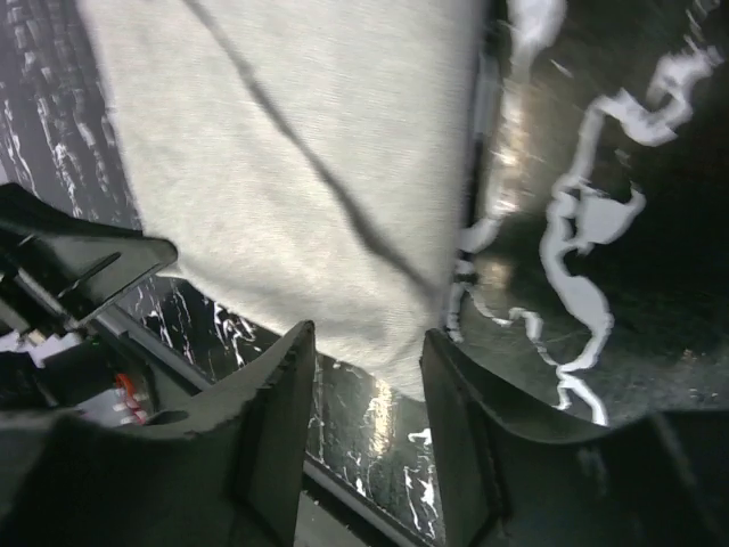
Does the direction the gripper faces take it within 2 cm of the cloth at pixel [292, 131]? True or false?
False.
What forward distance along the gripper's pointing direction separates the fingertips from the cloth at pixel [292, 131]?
89 mm.
